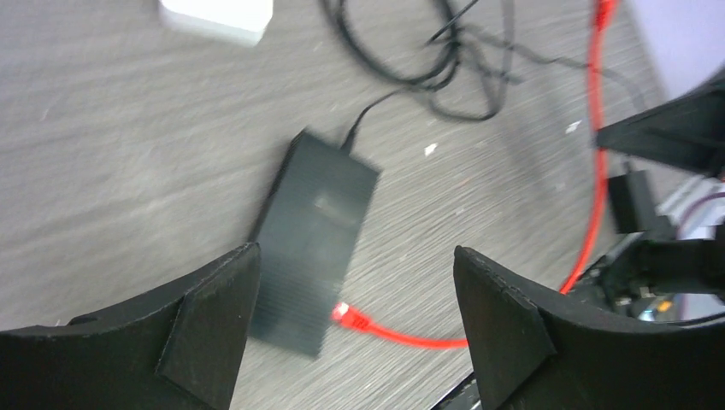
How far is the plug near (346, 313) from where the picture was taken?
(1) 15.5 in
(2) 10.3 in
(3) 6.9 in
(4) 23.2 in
2
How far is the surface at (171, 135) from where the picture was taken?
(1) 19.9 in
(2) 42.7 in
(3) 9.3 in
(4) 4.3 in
3
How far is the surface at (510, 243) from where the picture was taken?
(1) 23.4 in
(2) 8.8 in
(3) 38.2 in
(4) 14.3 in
4
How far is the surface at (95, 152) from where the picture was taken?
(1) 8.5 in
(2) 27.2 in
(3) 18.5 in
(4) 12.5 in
1
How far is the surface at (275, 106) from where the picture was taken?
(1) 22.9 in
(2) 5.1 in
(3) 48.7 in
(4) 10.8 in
4
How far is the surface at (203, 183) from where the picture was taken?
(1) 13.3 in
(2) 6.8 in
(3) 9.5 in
3
